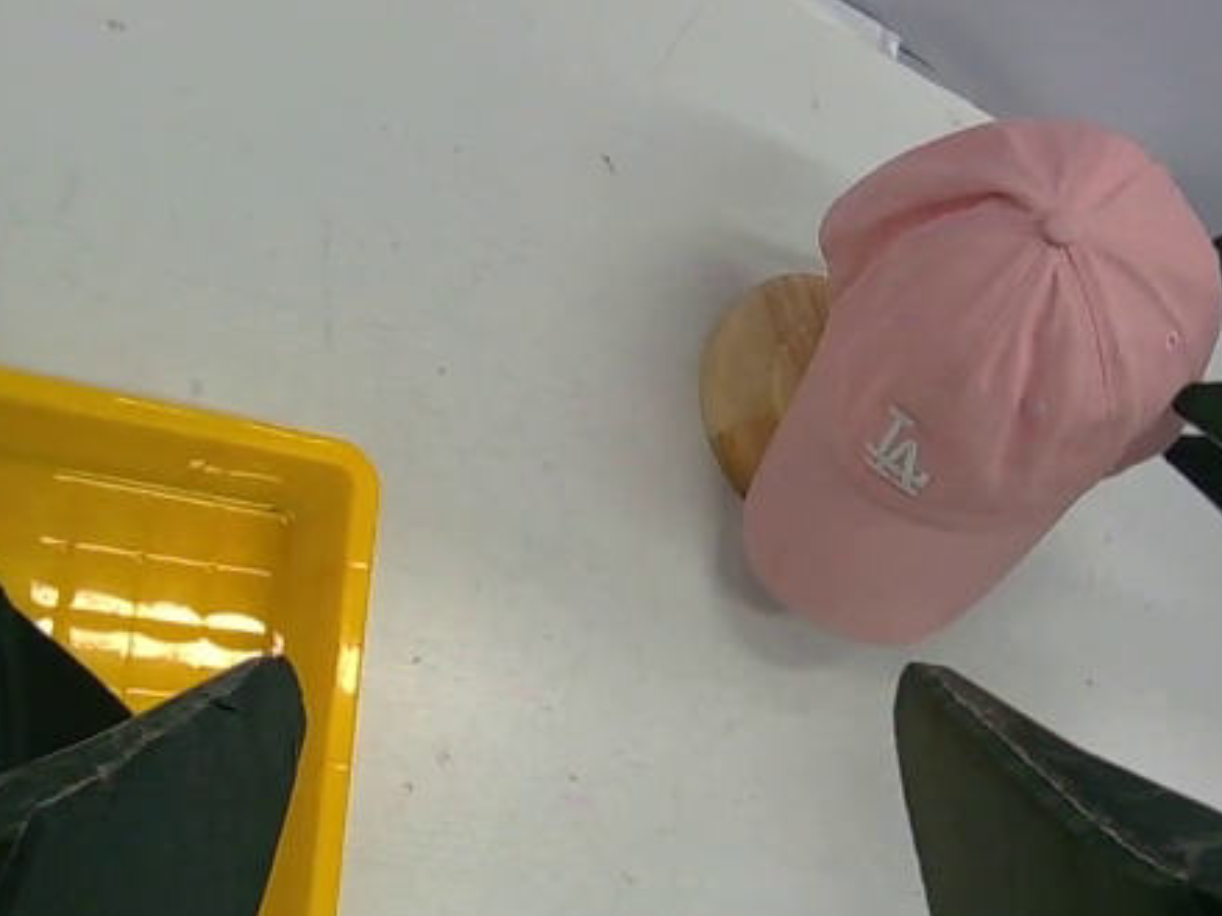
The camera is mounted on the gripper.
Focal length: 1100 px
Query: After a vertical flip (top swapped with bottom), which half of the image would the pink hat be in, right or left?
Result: right
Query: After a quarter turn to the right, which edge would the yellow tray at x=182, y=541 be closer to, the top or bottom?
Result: top
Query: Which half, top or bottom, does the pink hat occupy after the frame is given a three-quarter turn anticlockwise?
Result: bottom
